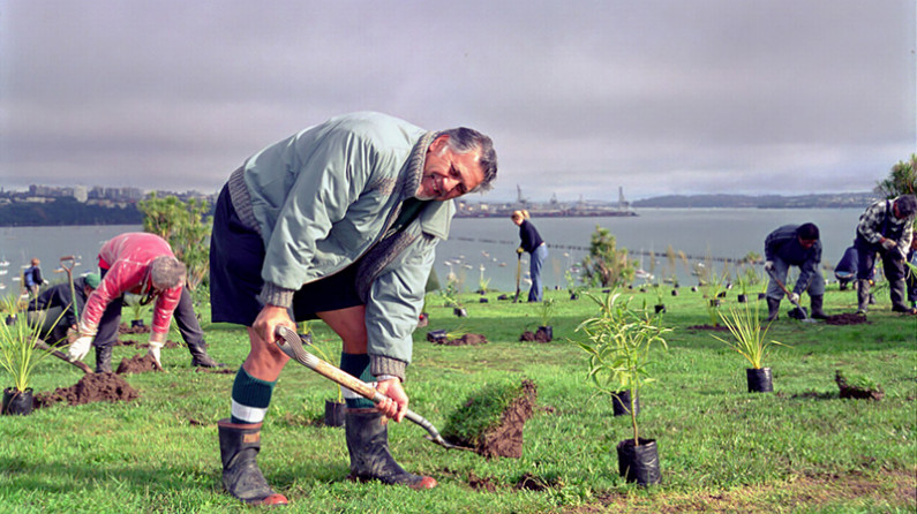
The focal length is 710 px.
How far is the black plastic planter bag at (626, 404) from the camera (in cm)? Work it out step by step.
Opposite edges: (611, 402), (639, 402)
Actual size ≈ 19.4 cm
Apparent size = 639 − 611 = 28 px
Depth = focal length × actual size / apparent size = 710 × 19.4 / 28 = 491.9 cm
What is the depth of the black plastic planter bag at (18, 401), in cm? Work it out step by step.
Opposite edges: (2, 401), (33, 401)
Actual size ≈ 22.3 cm
Apparent size = 33 − 2 = 31 px
Depth = focal length × actual size / apparent size = 710 × 22.3 / 31 = 510.7 cm
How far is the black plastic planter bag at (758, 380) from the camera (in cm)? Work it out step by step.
Opposite edges: (746, 380), (772, 380)
Actual size ≈ 20.0 cm
Apparent size = 772 − 746 = 26 px
Depth = focal length × actual size / apparent size = 710 × 20.0 / 26 = 546.2 cm
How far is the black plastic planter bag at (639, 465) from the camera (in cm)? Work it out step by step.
Opposite edges: (641, 438), (641, 485)
Actual size ≈ 22.7 cm
Apparent size = 485 − 438 = 47 px
Depth = focal length × actual size / apparent size = 710 × 22.7 / 47 = 342.9 cm
